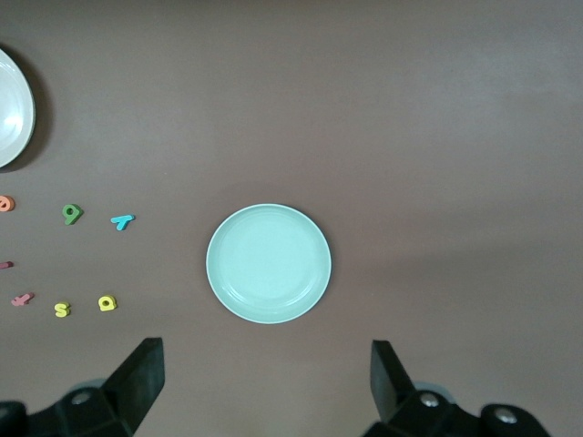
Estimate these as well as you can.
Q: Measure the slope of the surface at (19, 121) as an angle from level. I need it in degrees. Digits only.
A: 11
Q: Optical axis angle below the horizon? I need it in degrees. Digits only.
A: 81
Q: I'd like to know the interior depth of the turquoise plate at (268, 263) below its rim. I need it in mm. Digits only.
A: 18
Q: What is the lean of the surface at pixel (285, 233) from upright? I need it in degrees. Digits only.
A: 87
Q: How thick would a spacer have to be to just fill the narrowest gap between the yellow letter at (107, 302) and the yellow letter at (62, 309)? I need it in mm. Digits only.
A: 51
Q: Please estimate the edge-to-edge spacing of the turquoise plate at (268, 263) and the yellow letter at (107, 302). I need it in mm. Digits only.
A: 171
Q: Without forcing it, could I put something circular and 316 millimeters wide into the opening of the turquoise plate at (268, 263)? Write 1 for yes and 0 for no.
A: 0
